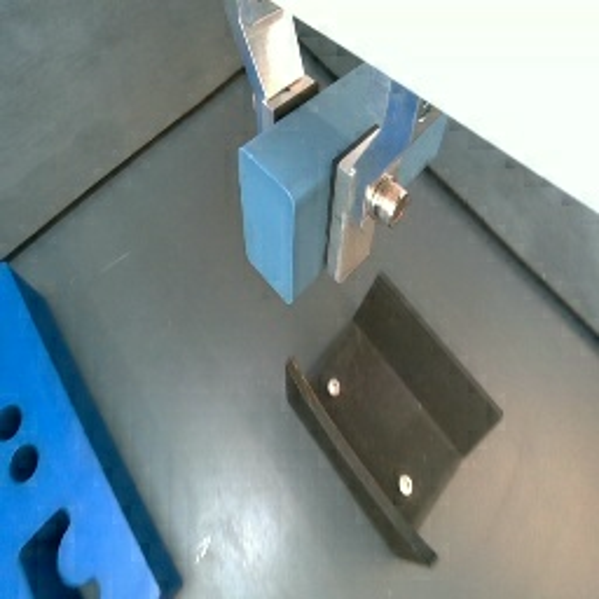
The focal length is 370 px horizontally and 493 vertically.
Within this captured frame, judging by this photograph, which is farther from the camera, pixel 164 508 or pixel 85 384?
pixel 85 384

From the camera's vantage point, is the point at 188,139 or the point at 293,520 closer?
the point at 293,520

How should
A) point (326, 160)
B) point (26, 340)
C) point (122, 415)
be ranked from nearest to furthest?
point (326, 160)
point (26, 340)
point (122, 415)

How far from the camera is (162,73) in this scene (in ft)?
1.236

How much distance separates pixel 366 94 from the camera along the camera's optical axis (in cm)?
13.8

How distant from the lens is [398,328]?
0.968 ft

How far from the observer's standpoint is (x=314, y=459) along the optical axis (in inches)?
11.33

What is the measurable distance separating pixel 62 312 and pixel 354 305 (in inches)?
10.39

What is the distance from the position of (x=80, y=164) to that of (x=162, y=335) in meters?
0.158

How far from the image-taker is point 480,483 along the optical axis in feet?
0.923

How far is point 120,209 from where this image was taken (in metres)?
0.364

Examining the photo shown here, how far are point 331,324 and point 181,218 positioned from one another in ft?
0.545

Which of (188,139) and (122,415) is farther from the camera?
(188,139)

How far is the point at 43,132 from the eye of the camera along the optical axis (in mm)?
336

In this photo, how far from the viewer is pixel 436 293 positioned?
0.334 meters

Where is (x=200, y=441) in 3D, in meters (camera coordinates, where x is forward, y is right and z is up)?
(0.293, -0.074, -0.083)

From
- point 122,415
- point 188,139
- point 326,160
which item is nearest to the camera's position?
point 326,160

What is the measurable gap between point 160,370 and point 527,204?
34.4 centimetres

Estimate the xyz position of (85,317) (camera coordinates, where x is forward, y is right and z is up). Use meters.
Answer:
(0.327, -0.186, -0.010)

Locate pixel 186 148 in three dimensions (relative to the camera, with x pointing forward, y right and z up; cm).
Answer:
(38.9, -11.3, 12.3)

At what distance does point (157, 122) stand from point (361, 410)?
300 millimetres

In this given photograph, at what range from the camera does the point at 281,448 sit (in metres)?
0.291

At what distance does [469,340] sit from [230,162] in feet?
0.871
